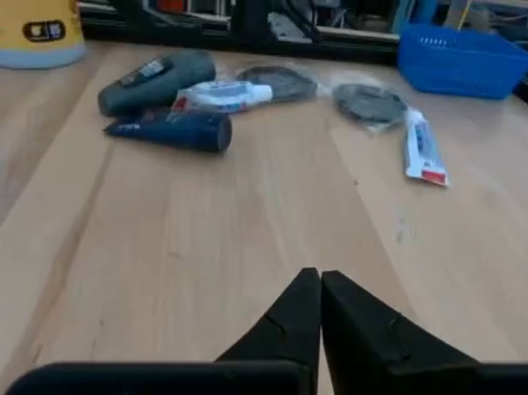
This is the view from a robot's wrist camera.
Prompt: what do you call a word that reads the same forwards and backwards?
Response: a palindrome

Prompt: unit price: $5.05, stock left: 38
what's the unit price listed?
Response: the unit price is $5.05.

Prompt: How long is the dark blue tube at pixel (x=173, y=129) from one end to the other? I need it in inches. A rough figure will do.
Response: approx. 4 inches

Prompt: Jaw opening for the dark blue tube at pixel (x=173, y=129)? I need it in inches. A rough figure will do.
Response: approx. 1 inch

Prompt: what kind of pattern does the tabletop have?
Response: it has a light wood grain with some darker streaks running through it.

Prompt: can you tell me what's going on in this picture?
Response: a dark gripper is pointed at a wooden table where a few tubes, some plastic-wrapped dark items and a blue basket are sitting toward the back.

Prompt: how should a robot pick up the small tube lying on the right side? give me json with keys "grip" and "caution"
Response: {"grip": "close the fingers gently across the middle of the tube", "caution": "don't squeeze hard or the contents could leak out"}

